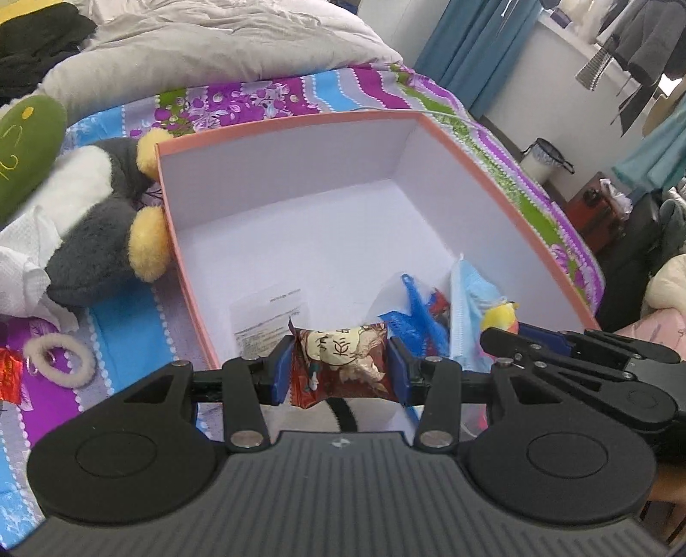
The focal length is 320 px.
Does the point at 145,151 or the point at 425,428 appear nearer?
the point at 425,428

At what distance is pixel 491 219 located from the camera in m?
0.325

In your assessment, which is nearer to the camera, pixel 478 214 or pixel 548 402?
pixel 548 402

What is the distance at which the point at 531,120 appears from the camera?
170.2 cm

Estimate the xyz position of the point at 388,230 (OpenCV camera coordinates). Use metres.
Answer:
(0.057, -0.048, 0.393)

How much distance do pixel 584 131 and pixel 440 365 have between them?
2176mm

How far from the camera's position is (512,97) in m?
1.727

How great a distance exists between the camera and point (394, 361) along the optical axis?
0.123 meters

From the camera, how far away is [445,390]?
0.081 m

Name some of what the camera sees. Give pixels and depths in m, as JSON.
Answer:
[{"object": "brown snack packet", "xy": [340, 364], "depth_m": 0.134}, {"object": "paper slip", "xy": [269, 312], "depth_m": 0.297}, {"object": "orange box", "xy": [477, 175], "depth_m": 0.322}]

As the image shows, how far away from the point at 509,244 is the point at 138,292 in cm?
38.4

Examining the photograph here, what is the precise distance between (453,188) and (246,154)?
0.774 feet

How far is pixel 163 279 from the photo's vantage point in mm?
280

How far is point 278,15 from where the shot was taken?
610 millimetres

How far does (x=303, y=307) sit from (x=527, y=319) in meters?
0.246

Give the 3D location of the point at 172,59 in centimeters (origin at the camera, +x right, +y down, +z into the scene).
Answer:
(-25.7, -31.7, 35.7)

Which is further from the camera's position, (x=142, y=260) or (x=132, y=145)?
(x=132, y=145)

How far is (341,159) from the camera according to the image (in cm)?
36.2
